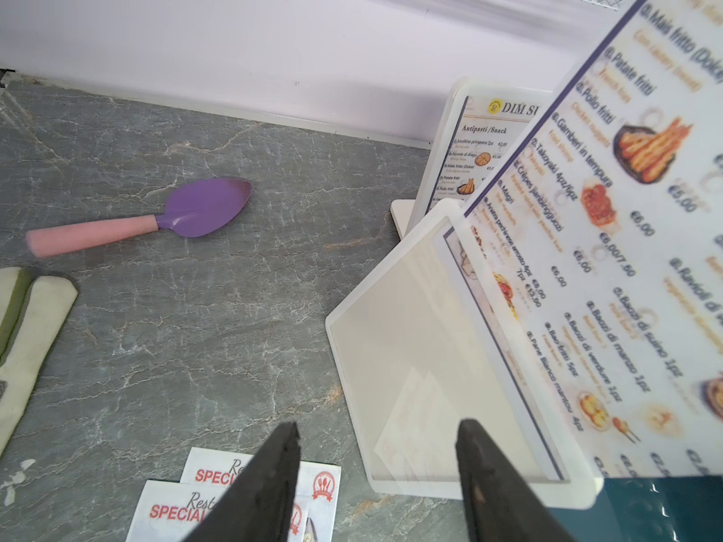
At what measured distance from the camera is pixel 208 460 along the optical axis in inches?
11.31

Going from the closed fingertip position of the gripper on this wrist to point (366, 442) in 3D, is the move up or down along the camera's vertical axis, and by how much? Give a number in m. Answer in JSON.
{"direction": "down", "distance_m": 0.112}

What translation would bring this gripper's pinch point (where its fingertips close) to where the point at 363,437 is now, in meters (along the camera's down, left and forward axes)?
(0.109, 0.001, 0.216)

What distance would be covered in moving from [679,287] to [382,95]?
0.461 m

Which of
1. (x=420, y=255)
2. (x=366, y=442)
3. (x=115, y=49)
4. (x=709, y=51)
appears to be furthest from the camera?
(x=115, y=49)

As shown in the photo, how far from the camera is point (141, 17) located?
38.9cm

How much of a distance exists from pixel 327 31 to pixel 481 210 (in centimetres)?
36.5

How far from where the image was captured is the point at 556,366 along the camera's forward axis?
151mm

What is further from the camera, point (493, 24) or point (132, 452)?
point (493, 24)

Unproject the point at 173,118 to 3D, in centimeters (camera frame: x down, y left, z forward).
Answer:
(-20.1, 26.4, 43.7)

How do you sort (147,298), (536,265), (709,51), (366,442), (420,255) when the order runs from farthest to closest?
(147,298) → (366,442) → (420,255) → (536,265) → (709,51)

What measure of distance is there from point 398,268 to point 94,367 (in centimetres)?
30.2

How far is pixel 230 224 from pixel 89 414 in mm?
221

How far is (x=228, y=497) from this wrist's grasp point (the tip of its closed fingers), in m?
0.043

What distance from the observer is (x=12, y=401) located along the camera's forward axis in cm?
27.4

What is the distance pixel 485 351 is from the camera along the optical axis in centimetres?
18.3

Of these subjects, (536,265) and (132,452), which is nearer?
(536,265)

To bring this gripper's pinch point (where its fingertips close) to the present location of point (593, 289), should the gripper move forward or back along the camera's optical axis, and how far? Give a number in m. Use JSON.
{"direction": "forward", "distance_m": 0.039}

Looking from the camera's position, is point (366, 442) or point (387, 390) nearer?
point (387, 390)

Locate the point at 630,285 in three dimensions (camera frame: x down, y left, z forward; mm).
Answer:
(6, -113, 123)

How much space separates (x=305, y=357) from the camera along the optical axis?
0.342m

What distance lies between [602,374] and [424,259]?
0.116 metres

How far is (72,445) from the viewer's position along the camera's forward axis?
27.4cm

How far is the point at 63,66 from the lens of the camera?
17.03 inches

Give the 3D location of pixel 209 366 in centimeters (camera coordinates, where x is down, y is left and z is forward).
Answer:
(9.2, 15.5, 31.9)

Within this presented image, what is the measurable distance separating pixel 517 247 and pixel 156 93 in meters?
0.531

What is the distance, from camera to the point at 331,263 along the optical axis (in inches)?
15.57
